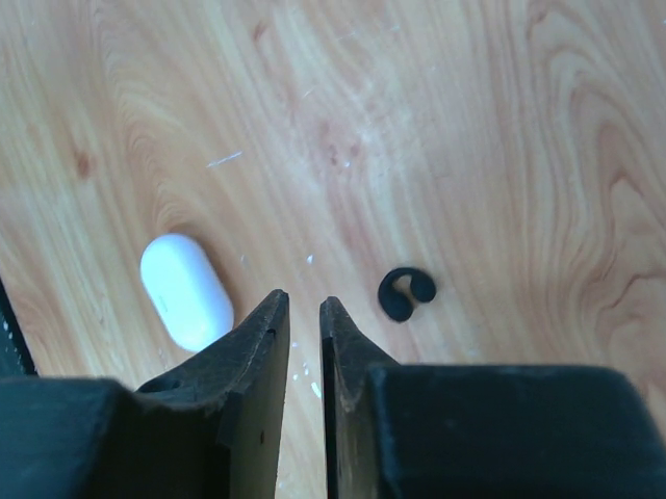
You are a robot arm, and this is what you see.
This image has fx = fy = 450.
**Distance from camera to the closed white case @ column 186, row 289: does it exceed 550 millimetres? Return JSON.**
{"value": false}

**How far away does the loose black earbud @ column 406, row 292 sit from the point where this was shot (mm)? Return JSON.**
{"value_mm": 210}

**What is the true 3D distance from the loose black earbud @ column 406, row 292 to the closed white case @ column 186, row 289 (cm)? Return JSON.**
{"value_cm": 11}

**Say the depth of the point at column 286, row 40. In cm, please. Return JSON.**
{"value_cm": 22}

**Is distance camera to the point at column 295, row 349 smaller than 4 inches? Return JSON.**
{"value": false}

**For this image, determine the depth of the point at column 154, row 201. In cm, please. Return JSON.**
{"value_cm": 26}

